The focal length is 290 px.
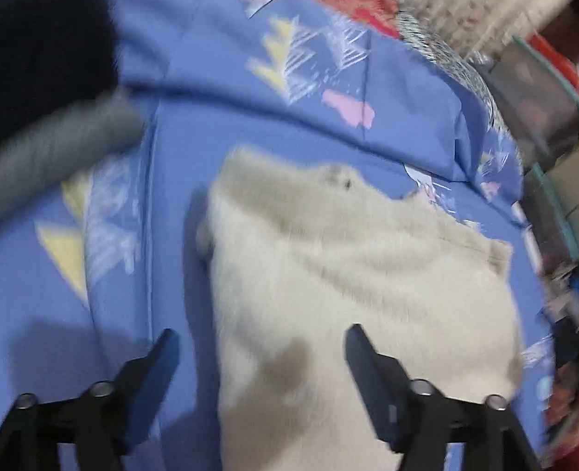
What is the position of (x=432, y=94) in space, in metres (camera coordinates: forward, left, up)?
(0.419, -0.259, 0.252)

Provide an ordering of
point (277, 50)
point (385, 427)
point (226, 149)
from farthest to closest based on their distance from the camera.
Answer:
1. point (277, 50)
2. point (226, 149)
3. point (385, 427)

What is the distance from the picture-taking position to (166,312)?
6.58 inches

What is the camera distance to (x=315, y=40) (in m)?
0.326

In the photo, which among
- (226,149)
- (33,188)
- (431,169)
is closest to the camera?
(33,188)

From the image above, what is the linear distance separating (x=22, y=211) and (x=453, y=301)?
0.403m

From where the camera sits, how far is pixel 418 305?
0.747 feet

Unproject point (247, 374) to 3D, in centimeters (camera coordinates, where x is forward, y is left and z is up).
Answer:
(15.0, 2.3, -8.0)

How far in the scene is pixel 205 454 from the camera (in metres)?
0.132

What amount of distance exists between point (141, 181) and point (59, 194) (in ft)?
0.233

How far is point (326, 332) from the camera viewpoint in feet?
0.568

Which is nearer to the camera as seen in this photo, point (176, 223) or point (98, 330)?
point (98, 330)

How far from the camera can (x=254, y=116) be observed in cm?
30.5

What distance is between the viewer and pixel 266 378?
150mm

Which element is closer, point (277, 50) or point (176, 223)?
point (176, 223)

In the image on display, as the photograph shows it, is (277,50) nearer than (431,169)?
Yes

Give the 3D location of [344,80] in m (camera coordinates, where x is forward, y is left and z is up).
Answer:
(0.355, -0.081, 0.218)

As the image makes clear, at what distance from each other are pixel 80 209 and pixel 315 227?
0.177 meters

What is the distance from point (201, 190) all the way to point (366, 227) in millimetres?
139

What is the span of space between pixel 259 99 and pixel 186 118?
0.290 ft

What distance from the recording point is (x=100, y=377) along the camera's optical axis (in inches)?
5.03

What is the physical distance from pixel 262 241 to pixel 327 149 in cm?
20.3

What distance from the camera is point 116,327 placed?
0.471ft
